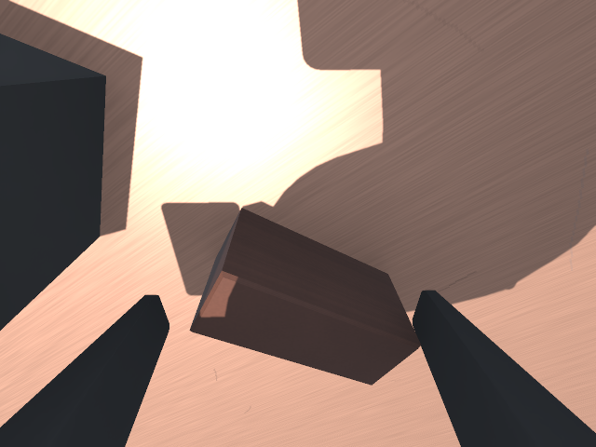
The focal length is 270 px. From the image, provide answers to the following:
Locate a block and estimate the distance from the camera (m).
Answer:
(304, 303), 0.072 m

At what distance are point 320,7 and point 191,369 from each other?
0.17 m

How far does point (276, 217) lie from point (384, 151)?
1.69 inches

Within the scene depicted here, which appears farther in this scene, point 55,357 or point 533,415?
point 55,357

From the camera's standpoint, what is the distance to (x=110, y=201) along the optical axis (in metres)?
0.09

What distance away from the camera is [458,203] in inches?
3.82

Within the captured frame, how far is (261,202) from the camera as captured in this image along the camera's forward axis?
0.09 m

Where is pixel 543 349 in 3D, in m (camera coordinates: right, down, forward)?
(0.134, 0.069, 0.146)

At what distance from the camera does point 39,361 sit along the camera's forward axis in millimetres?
139

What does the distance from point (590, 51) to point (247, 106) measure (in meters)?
0.10

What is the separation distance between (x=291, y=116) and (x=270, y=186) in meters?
0.02

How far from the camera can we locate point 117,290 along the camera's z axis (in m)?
0.11

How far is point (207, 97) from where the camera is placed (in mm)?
76

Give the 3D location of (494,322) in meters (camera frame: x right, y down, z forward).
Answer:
(0.098, 0.049, 0.133)

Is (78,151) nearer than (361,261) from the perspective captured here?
Yes

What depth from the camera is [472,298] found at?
0.12 meters

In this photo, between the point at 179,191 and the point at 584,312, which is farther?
the point at 584,312

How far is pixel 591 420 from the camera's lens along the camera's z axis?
19.5cm
